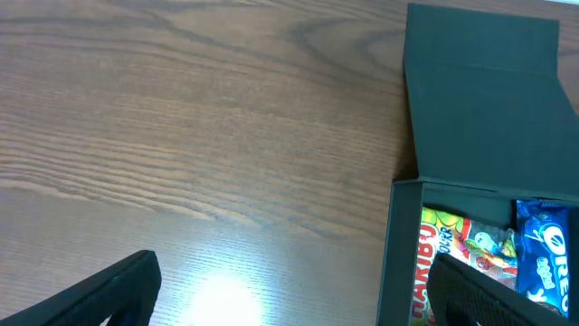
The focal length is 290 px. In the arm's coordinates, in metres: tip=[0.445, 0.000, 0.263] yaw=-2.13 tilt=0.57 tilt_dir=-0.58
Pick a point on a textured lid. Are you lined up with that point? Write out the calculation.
Textured lid: pixel (495, 121)
Where the gripper would land: (286, 216)
Gap right in the image ≈ 0.237 m
Gap up in the image ≈ 0.112 m
Image right, in the arm's axes = (cos(yaw), sin(yaw)) = (cos(-2.13), sin(-2.13)) = (-0.531, -0.848)
Image up, in the arm's axes = (-sin(yaw), cos(yaw)) = (0.848, -0.531)
Move = gap right * image right + gap up * image up = 0.237 * (-0.531, -0.848) + 0.112 * (0.848, -0.531) = (-0.031, -0.260) m
Goal = tip + move = (0.445, 0.000) + (-0.031, -0.260) = (0.414, -0.260) m
Distance to move = sqrt((-0.031)^2 + (-0.260)^2) = 0.262 m
Lined up (within 0.02 m)? 0.262 >= 0.02, so no
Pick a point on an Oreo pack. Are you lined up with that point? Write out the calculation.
Oreo pack: pixel (541, 240)
Where the gripper would land: (286, 216)
Gap right in the image ≈ 0.280 m
Gap up in the image ≈ -0.020 m
Image right, in the arm's axes = (cos(yaw), sin(yaw)) = (cos(-2.13), sin(-2.13)) = (-0.531, -0.848)
Image up, in the arm's axes = (-sin(yaw), cos(yaw)) = (0.848, -0.531)
Move = gap right * image right + gap up * image up = 0.280 * (-0.531, -0.848) + (-0.020) * (0.848, -0.531) = (-0.166, -0.227) m
Goal = tip + move = (0.445, 0.000) + (-0.166, -0.227) = (0.279, -0.227) m
Distance to move = sqrt((-0.166)^2 + (-0.227)^2) = 0.281 m
Lined up (within 0.02 m)? 0.281 >= 0.02, so no
